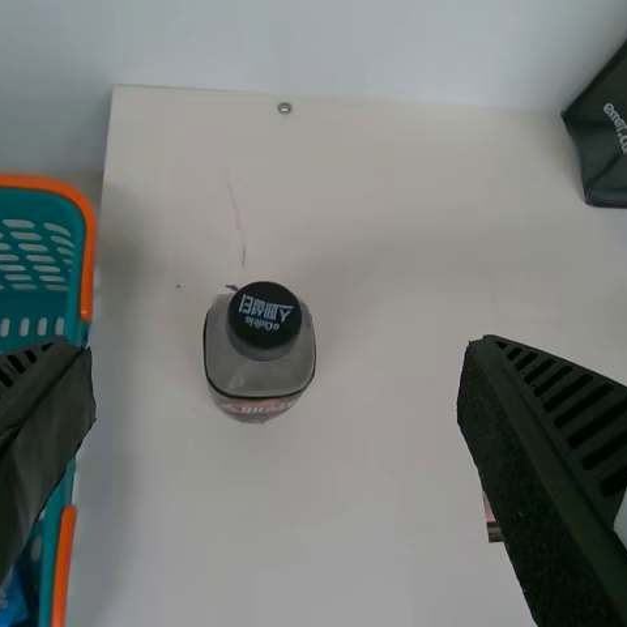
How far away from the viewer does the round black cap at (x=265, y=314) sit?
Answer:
The round black cap at (x=265, y=314) sits 10.3 in from the camera.
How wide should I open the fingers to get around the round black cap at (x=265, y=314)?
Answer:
In reality, the round black cap at (x=265, y=314) is 1.5 in wide.
